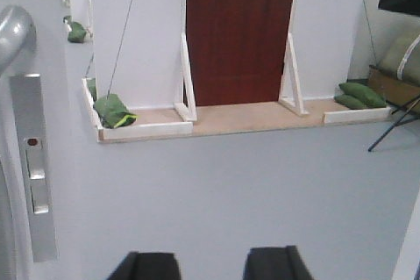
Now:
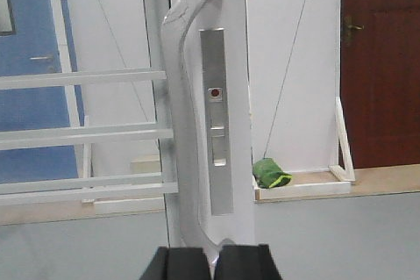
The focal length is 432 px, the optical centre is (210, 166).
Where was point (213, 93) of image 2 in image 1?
[30, 142]
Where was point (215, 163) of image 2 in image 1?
[36, 211]
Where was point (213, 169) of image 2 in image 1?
[34, 218]
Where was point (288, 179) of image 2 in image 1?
[132, 119]
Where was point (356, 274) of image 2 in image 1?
[192, 216]
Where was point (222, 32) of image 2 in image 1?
[37, 80]
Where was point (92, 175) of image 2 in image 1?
out of view
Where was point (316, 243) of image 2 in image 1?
[158, 186]
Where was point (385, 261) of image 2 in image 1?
[218, 201]
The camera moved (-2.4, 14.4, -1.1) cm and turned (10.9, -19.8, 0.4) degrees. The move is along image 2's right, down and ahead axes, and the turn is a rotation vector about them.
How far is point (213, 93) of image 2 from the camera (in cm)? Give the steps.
Match in image 1: (30, 142)
Lens distortion: small
Without the rotation = (30, 142) rotated by (-10.9, 19.8, -0.4) degrees = (189, 225)
Disparity in y = 225 - 93 = 132 px
Pixels from centre = 225 - 166 = 59 px
Depth = (focal length * move down - pixels from centre * move ahead) / disparity = (432 * 14.4 - 59 * (-1.1)) / 132 = (6220.8 - (-64.9)) / 132 = 6285.7 / 132 = 47.6 cm
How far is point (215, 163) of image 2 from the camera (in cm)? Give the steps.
Match in image 1: (36, 211)
Lens distortion: small
Without the rotation = (36, 211) rotated by (-10.9, 19.8, -0.4) degrees = (192, 292)
Disparity in y = 292 - 163 = 129 px
Pixels from centre = 292 - 166 = 126 px
Depth = (focal length * move down - pixels from centre * move ahead) / disparity = (432 * 14.4 - 126 * (-1.1)) / 129 = (6220.8 - (-138.6)) / 129 = 6359.4 / 129 = 49.3 cm
